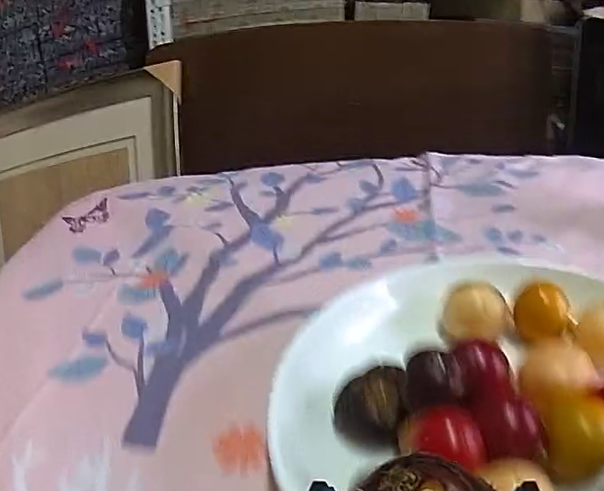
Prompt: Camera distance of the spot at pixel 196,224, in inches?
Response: 20 in.

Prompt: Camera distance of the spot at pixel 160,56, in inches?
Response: 44 in.

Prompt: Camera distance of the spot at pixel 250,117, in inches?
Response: 45 in.

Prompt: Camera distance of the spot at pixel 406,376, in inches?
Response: 9 in.

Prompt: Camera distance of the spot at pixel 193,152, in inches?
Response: 46 in.

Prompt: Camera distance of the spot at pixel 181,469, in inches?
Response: 10 in.

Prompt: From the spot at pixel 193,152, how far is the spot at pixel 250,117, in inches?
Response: 6 in.

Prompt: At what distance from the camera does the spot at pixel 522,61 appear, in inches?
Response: 42 in.

